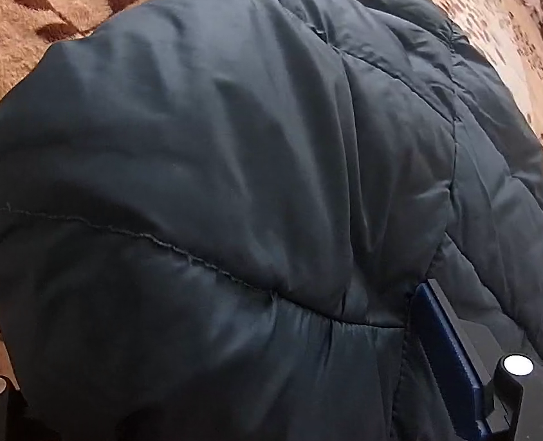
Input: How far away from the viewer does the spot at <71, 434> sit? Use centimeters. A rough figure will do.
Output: Approximately 6 centimeters
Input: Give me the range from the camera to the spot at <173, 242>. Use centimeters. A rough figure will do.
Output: Approximately 8 centimeters
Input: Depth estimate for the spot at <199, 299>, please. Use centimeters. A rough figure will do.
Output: Approximately 8 centimeters
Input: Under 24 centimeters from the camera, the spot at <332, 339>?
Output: Yep
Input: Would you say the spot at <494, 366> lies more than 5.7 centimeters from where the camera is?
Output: Yep
